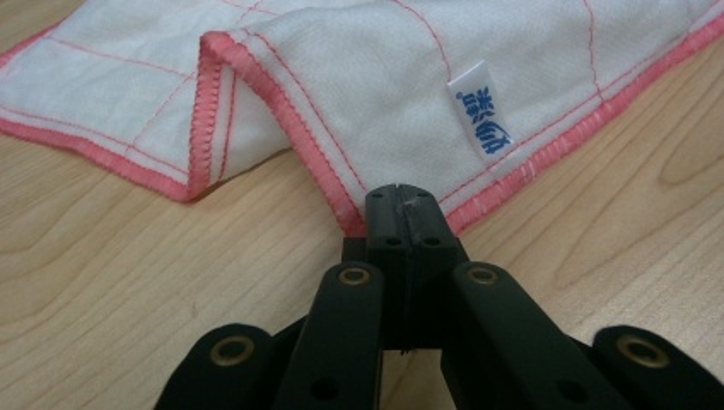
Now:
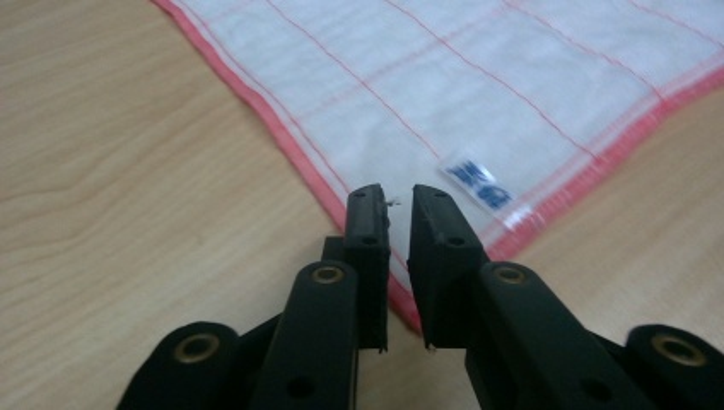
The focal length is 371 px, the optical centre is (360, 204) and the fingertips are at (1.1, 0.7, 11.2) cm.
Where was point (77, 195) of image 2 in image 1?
[39, 257]
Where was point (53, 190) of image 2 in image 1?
[9, 251]
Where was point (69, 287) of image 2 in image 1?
[32, 384]
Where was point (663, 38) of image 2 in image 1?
out of view
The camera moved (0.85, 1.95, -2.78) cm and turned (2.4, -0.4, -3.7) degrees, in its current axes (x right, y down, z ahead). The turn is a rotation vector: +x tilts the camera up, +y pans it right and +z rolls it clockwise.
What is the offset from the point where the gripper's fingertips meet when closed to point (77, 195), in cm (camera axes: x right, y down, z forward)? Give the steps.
Match in image 1: (39, 257)
Lens distortion: small
Without the rotation = (39, 257) rotated by (-2.4, 0.4, 3.7) degrees = (38, 252)
Parallax in y = 252 - 195 = 57 px
Pixels from centre = 252 - 204 = 48 px
Depth = (focal length * move down - pixels from centre * move ahead) / parallax = (371 * 1.95 - 48 * (-2.78)) / 57 = (723.45 - (-133.44)) / 57 = 856.89 / 57 = 15.0 cm
Right of the camera: about -11.6 cm
Down from the camera: about -0.4 cm
Offset = (right, down, depth) - fingertips = (-11.6, -0.4, 15.0) - (1.1, 0.7, 11.2) = (-12.7, -1.1, 3.8) cm
Between the fingers? no
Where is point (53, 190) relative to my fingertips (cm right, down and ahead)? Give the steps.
Match in image 1: (9, 251)
Lens distortion: small
Without the rotation = (9, 251) rotated by (-2.4, 0.4, 3.7) degrees = (9, 244)
Parallax in y = 244 - 190 = 54 px
Pixels from centre = 244 - 204 = 40 px
Depth = (focal length * move down - pixels from centre * move ahead) / parallax = (371 * 1.95 - 40 * (-2.78)) / 54 = (723.45 - (-111.2)) / 54 = 834.65 / 54 = 15.5 cm
Right of the camera: about -13.0 cm
Down from the camera: about -0.6 cm
Offset = (right, down, depth) - fingertips = (-13.0, -0.6, 15.5) - (1.1, 0.7, 11.2) = (-14.1, -1.3, 4.3) cm
Between the fingers? no
